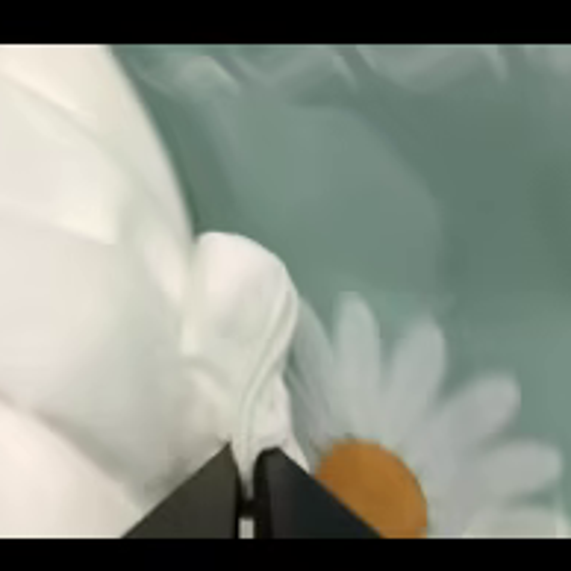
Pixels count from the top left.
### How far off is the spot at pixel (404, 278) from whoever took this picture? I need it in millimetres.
181 mm

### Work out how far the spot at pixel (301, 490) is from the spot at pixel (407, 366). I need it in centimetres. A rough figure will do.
5 cm

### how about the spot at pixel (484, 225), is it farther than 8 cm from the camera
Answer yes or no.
yes

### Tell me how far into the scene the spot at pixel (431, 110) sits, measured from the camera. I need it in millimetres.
161 mm

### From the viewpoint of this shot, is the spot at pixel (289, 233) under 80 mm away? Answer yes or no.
no

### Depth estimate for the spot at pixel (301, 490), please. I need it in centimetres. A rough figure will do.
15 cm

